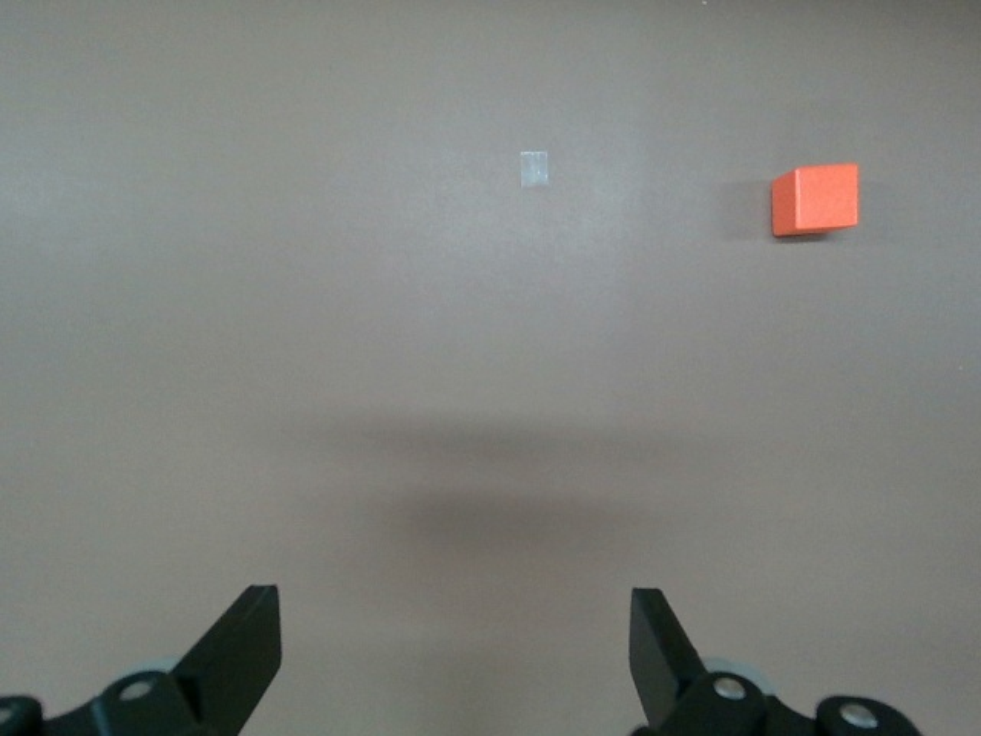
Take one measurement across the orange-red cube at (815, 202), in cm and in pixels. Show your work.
Physical span ~ 5.4 cm
Edge pixels: (812, 165), (818, 232)
Span in pixels = sqrt((818 - 812)**2 + (232 - 165)**2) = 67 px
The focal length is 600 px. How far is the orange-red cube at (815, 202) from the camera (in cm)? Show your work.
Depth = focal length * physical span / span in pixels = 600 * 5.4 / 67 = 48.4 cm
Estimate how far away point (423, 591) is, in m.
0.58
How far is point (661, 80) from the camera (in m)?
0.51
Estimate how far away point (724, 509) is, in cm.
55.5
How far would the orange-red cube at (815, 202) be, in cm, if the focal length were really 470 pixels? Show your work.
Depth = focal length * physical span / span in pixels = 470 * 5.4 / 67 = 37.9 cm
